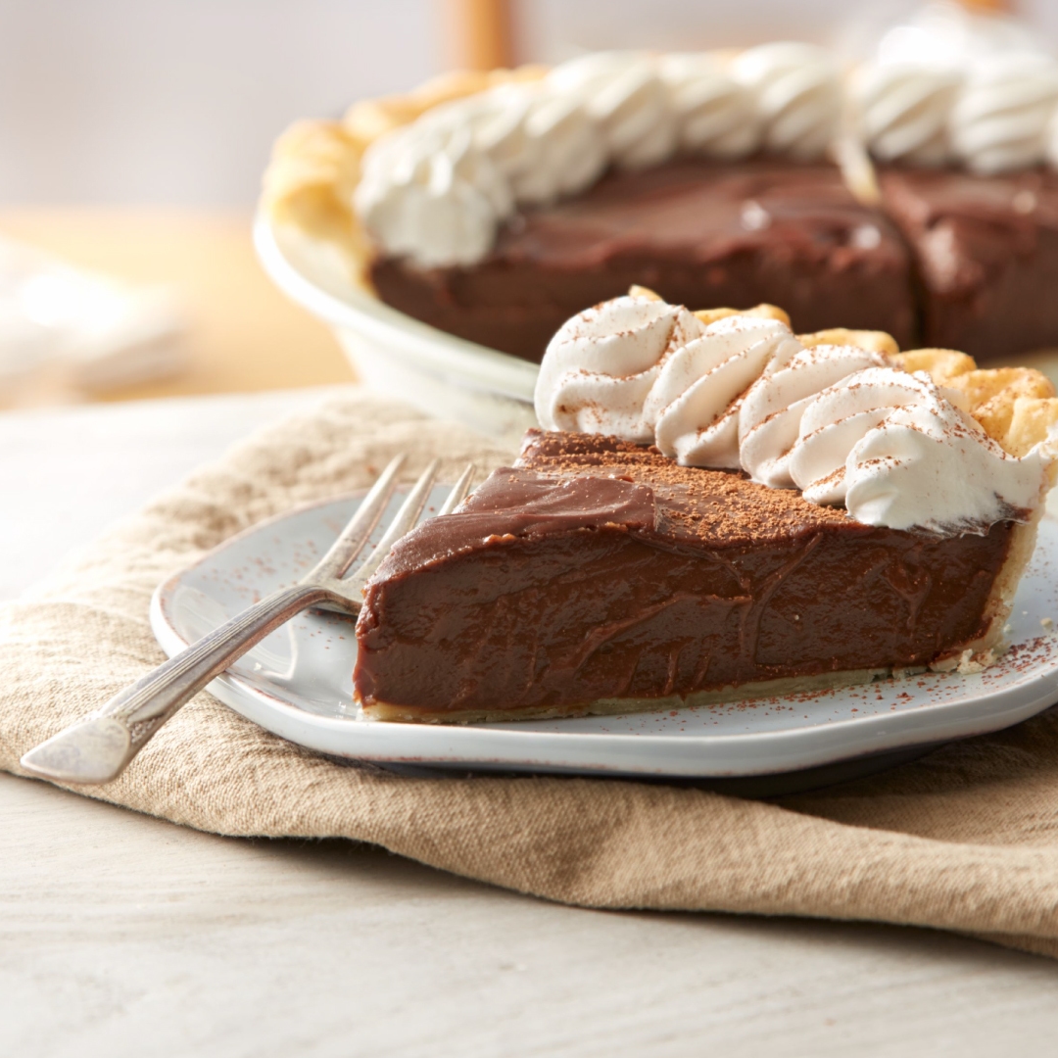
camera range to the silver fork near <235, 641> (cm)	42
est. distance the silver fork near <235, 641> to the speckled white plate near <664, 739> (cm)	7
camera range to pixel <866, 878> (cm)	39
